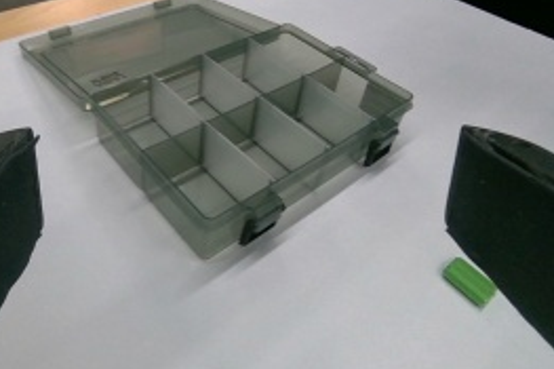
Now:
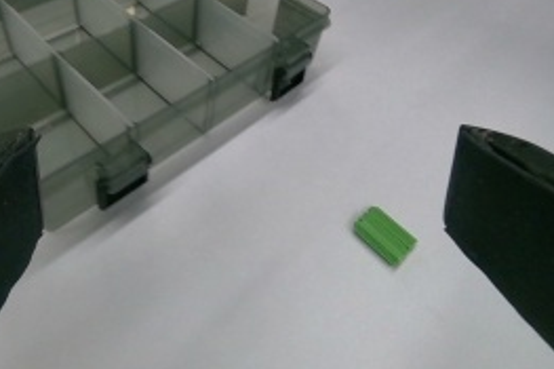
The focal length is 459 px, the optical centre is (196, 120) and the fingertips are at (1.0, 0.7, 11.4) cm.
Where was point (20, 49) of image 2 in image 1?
[159, 114]
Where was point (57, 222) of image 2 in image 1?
[210, 253]
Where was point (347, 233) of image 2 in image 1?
[438, 277]
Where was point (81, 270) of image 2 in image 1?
[230, 292]
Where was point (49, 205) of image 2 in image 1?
[211, 238]
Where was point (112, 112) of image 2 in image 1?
[256, 169]
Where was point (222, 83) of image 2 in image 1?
[333, 151]
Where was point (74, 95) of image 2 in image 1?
[214, 154]
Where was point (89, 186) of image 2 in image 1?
[235, 226]
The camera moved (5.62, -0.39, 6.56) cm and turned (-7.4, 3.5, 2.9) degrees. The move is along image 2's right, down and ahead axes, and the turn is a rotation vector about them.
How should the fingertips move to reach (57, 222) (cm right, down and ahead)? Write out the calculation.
In image 1: (210, 253)
Lens distortion: small
Corrected for the turn = (210, 253) rotated by (7.4, -3.5, -2.9) degrees = (187, 191)
Disparity in x = 187 - 57 = 130 px
Pixels from centre = 187 - 196 = -9 px
Depth = (focal length * move right - pixels from centre * move ahead) / disparity = (459 * 5.62 - (-9) * 6.56) / 130 = (2579.58 - (-59.04)) / 130 = 2638.62 / 130 = 20.3 cm
Right of the camera = (x - centre x) * depth / focal length = (57 - 196) * 20.3 / 459 = -6.1 cm
Down from the camera = (y - centre y) * depth / focal length = (222 - 120) * 20.3 / 459 = 4.5 cm
Offset = (right, down, depth) - fingertips = (-6.1, 4.5, 20.3) - (1.0, 0.7, 11.4) = (-7.1, 3.8, 8.9) cm
Would closing now pinch that exact spot? no
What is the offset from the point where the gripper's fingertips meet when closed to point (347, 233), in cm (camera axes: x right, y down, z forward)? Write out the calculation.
In image 1: (438, 277)
Lens distortion: small
Corrected for the turn = (438, 277) rotated by (7.4, -3.5, -2.9) degrees = (402, 199)
Disparity in x = 402 - 347 = 55 px
Pixels from centre = 402 - 196 = 206 px
Depth = (focal length * move right - pixels from centre * move ahead) / disparity = (459 * 5.62 - 206 * 6.56) / 55 = (2579.58 - 1351.36) / 55 = 1228.22 / 55 = 22.3 cm
Right of the camera = (x - centre x) * depth / focal length = (347 - 196) * 22.3 / 459 = 7.3 cm
Down from the camera = (y - centre y) * depth / focal length = (233 - 120) * 22.3 / 459 = 5.5 cm
Offset = (right, down, depth) - fingertips = (7.3, 5.5, 22.3) - (1.0, 0.7, 11.4) = (6.3, 4.8, 10.9) cm
Would closing now pinch that exact spot? no
